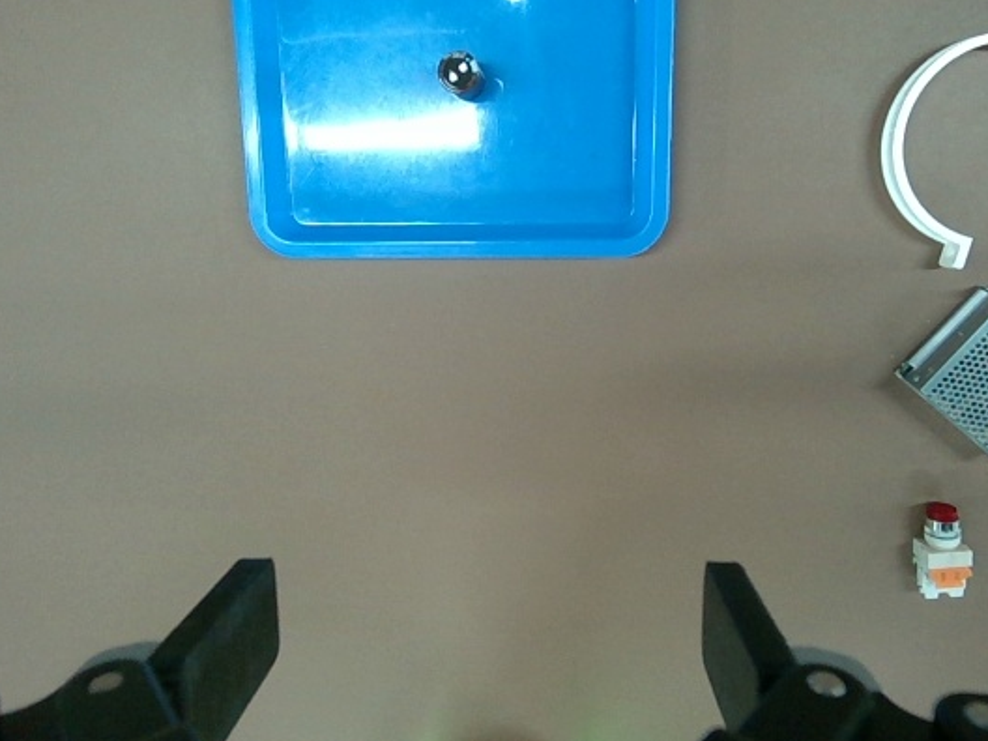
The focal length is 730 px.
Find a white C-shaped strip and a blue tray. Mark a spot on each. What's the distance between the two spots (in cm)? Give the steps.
White C-shaped strip: at (955, 246), depth ≈ 56.6 cm
Blue tray: at (373, 161), depth ≈ 59.1 cm
Offset in the image plane ≈ 46.7 cm
Depth offset = 59.1 − 56.6 = 2.5 cm
Total distance = √(offset in the image plane² + depth offset²) = √(46.7² + 2.5²) = 46.8 cm
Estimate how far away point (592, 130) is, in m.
0.58
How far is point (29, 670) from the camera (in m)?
0.70
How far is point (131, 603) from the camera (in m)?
0.68
